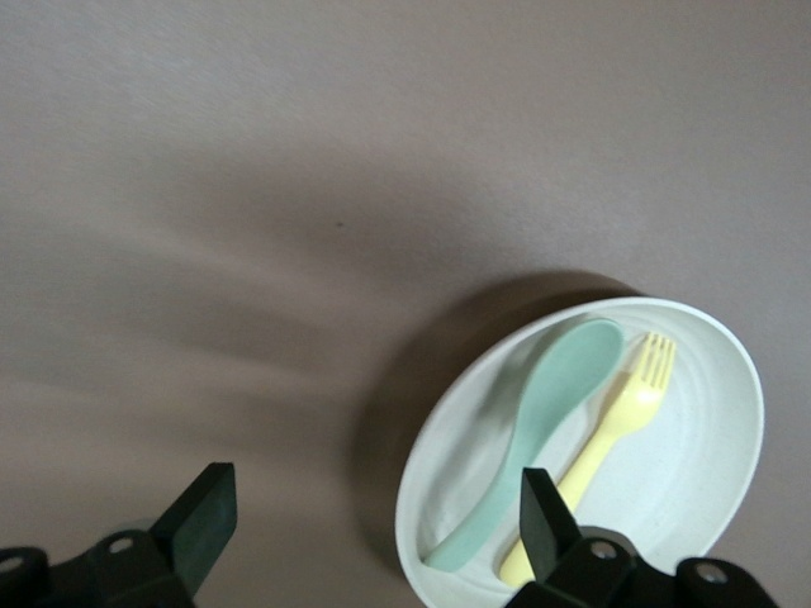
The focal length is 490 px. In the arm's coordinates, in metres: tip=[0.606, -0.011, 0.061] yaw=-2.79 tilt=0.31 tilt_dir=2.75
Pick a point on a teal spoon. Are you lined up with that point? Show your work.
Teal spoon: at (581, 360)
Going straight down, the gripper lands at: (353, 402)
Error right in the picture ≈ 0.103 m
Error up in the picture ≈ 0.017 m
Picture right, in the arm's axes = (cos(yaw), sin(yaw)) = (cos(-2.79), sin(-2.79)) = (-0.939, -0.344)
Picture up, in the arm's axes = (-sin(yaw), cos(yaw)) = (0.344, -0.939)
Move = error right × picture right + error up × picture up = 0.103 × (-0.939, -0.344) + 0.017 × (0.344, -0.939) = (-0.091, -0.051) m
Goal = tip + move = (0.606, -0.011) + (-0.091, -0.051) = (0.515, -0.062) m
Distance to move = √((-0.091)² + (-0.051)²) = 0.104 m
Lined up (within 0.02 m)? 0.104 ≥ 0.02, so no
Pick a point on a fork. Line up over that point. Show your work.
Fork: at (640, 398)
Going straight down, the gripper lands at: (353, 402)
Error right in the picture ≈ 0.141 m
Error up in the picture ≈ -0.009 m
Picture right, in the arm's axes = (cos(yaw), sin(yaw)) = (cos(-2.79), sin(-2.79)) = (-0.939, -0.344)
Picture up, in the arm's axes = (-sin(yaw), cos(yaw)) = (0.344, -0.939)
Move = error right × picture right + error up × picture up = 0.141 × (-0.939, -0.344) + (-0.009) × (0.344, -0.939) = (-0.135, -0.040) m
Goal = tip + move = (0.606, -0.011) + (-0.135, -0.040) = (0.471, -0.051) m
Distance to move = √((-0.135)² + (-0.040)²) = 0.141 m
Lined up to begin with (within 0.02 m)? 0.141 ≥ 0.02, so no
